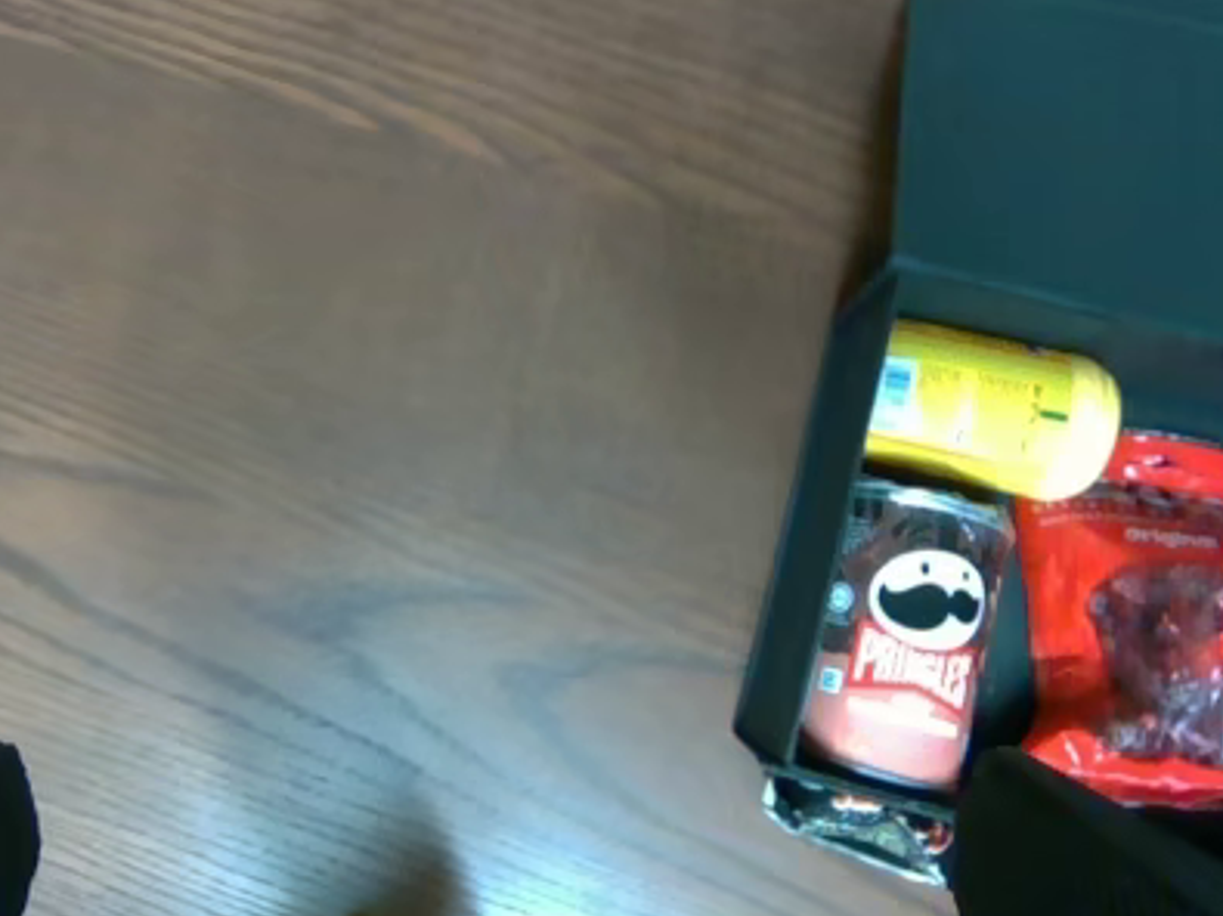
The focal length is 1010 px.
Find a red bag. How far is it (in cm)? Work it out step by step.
Pixel: (1162, 561)
Opposite edges: (1151, 435), (1187, 804)
Size in the image = √((1187 - 1151)² + (804 - 435)²) = 371 px
True size ≈ 14.1 cm
Depth = focal length × true size / size in the image = 1010 × 14.1 / 371 = 38.4 cm
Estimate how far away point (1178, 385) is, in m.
0.38
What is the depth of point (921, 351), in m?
0.37
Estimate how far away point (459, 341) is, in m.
0.45
